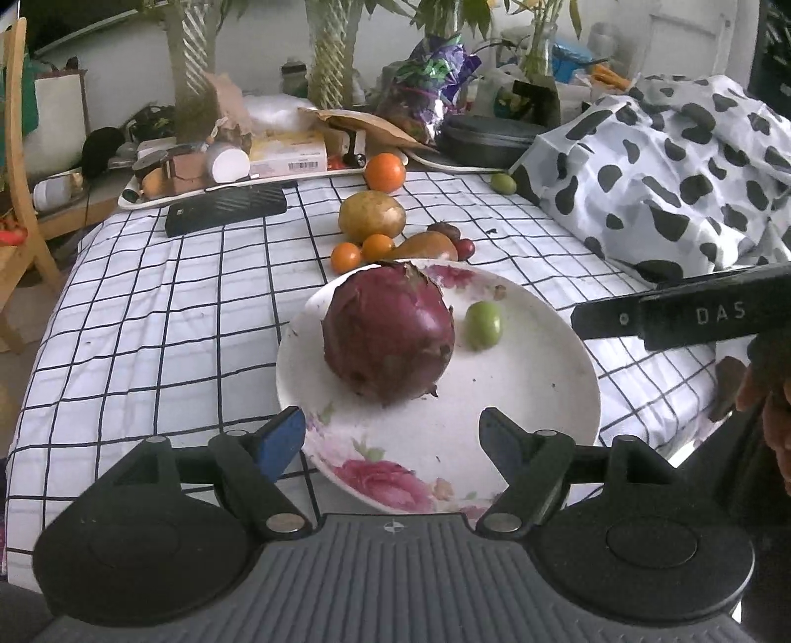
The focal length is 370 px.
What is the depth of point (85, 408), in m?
0.19
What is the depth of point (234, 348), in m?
0.25
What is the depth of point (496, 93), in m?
0.59
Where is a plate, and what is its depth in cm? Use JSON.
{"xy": [544, 396], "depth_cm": 22.9}
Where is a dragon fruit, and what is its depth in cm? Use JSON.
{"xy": [388, 331], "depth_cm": 17.7}
